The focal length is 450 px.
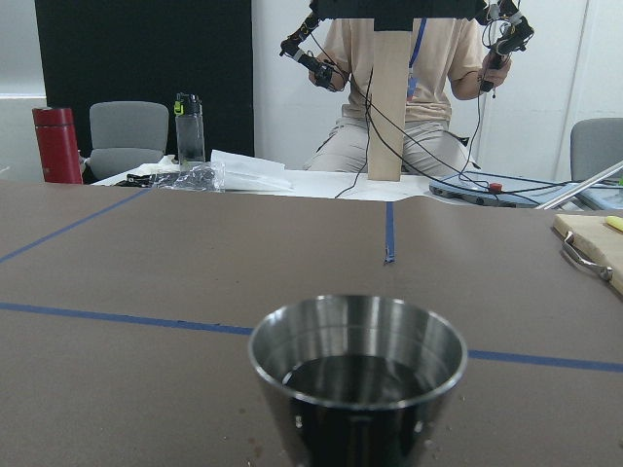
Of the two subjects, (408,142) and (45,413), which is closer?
(45,413)

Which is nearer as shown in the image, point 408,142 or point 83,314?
point 83,314

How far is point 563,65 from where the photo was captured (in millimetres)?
2303

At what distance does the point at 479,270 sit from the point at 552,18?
7.671 feet

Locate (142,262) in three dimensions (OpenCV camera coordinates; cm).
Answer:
(-17.7, 2.7, 47.5)

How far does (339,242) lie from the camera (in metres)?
0.537

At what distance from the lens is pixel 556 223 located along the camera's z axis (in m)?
0.588

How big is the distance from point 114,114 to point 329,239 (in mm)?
2229

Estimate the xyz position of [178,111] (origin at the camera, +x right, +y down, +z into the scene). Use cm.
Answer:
(-34.1, -32.0, 115.9)

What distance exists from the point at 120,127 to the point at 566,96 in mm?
2348

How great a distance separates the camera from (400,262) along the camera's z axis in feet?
1.581

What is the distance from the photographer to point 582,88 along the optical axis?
2.324 metres

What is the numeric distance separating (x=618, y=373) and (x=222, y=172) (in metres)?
0.892

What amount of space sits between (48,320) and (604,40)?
8.913 ft

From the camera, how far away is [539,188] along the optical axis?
1.071 meters

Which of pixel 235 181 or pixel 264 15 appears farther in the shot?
pixel 264 15

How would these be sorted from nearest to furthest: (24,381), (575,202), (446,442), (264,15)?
(446,442)
(24,381)
(575,202)
(264,15)

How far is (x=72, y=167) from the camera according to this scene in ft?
2.788

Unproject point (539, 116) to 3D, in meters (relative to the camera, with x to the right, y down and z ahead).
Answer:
(1.210, -0.638, 2.403)

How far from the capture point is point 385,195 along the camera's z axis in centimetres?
114.8

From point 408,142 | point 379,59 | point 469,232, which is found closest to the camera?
point 469,232

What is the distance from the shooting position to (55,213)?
631 mm

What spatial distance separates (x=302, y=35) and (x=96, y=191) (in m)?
0.876
